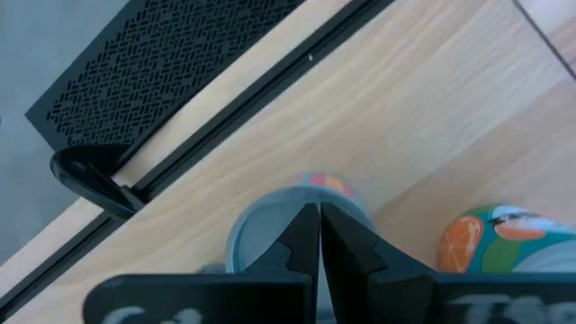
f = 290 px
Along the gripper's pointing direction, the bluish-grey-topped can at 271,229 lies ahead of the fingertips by thirteen millimetres.
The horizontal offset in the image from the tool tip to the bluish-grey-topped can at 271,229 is nineteen millimetres left.
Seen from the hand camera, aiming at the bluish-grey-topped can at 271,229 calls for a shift down.
